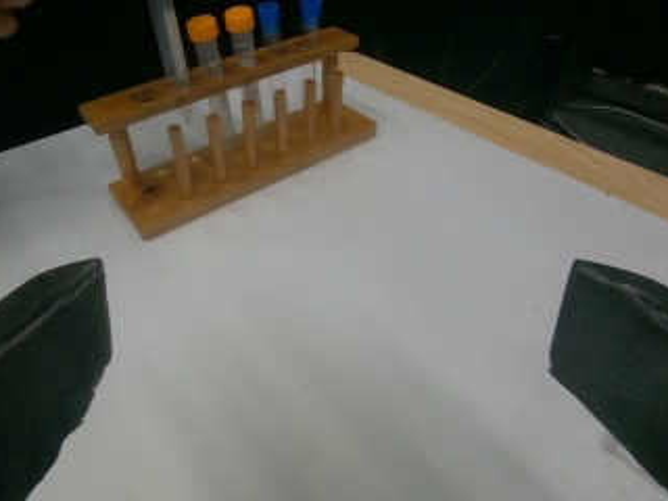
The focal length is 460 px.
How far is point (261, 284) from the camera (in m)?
0.31
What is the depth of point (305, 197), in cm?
37.3
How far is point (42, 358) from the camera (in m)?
0.07
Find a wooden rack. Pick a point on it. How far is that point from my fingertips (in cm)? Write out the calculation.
Where the fingertips would meet: pixel (319, 276), depth: about 11.2 cm
Wooden rack: pixel (168, 193), depth: about 35.8 cm
Forward = object depth - fingertip depth = 35.8 - 11.2 = 24.6 cm
Right of the fingertips: about -10.0 cm
Down from the fingertips: about -5.1 cm
Straight-line distance = sqrt(forward^2 + right^2 + down^2) = sqrt(24.6^2 + (-10.0)^2 + (-5.1)^2) = 27.0 cm
